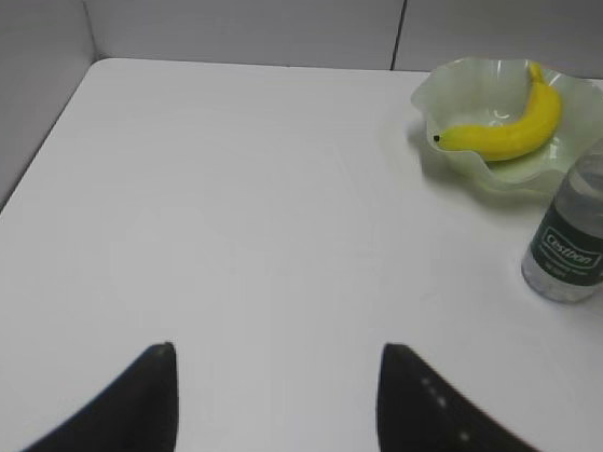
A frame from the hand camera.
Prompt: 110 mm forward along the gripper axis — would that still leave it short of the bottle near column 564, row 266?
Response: yes

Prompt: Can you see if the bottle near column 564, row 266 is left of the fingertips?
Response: no

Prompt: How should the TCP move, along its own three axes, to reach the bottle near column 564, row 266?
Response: 226 mm right, 89 mm down, 278 mm forward

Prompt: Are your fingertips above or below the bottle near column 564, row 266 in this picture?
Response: below

